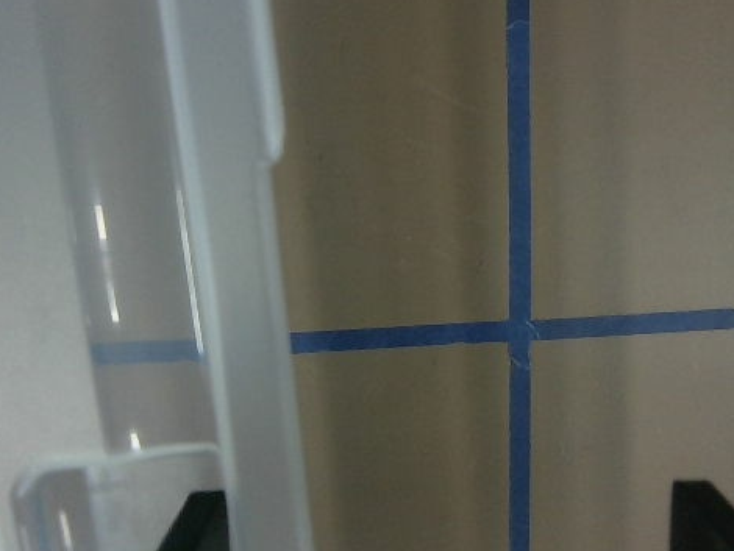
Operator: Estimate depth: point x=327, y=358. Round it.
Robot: 33 centimetres
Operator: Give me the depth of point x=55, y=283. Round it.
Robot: 32 centimetres
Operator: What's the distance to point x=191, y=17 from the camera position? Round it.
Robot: 29 centimetres
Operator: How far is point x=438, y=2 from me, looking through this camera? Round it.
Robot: 30 centimetres
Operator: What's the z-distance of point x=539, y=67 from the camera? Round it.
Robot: 30 centimetres
